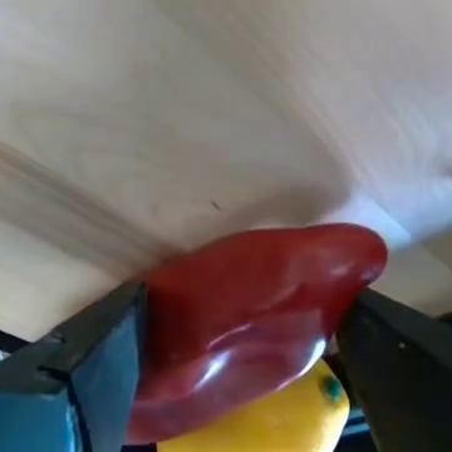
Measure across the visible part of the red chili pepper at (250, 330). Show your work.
Actual size ≈ 4.0 cm
Endpoints: (209, 244), (278, 389)
Apparent size = sqrt((278 - 209)^2 + (389 - 244)^2) = 161 px
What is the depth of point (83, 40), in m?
0.070
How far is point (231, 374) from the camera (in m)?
0.098
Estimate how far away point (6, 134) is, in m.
0.088
